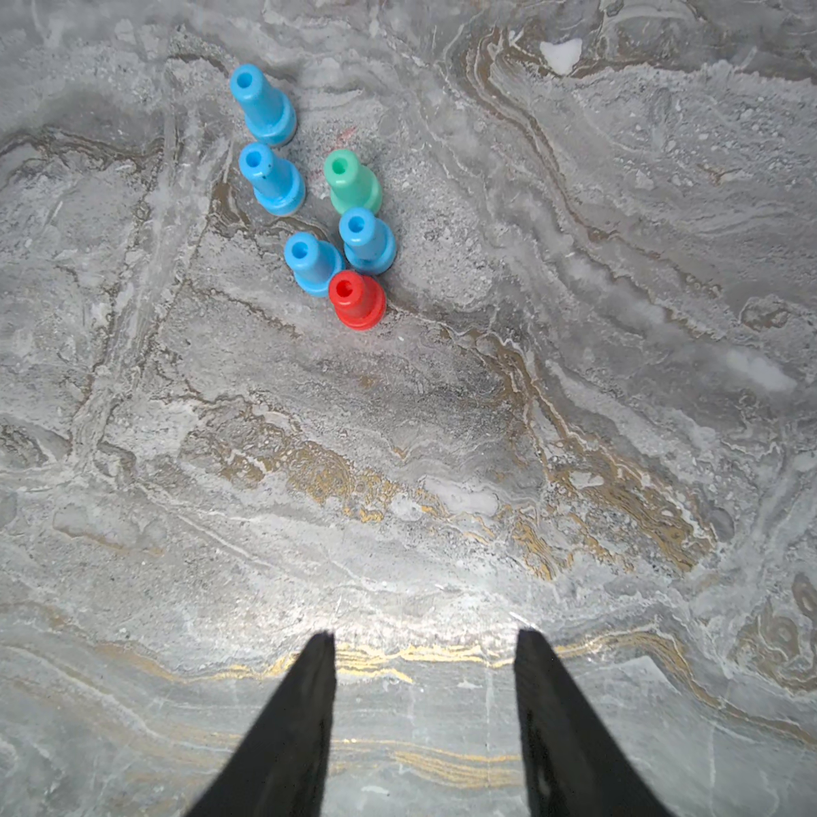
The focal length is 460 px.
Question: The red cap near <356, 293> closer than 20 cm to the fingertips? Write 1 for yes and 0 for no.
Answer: 1

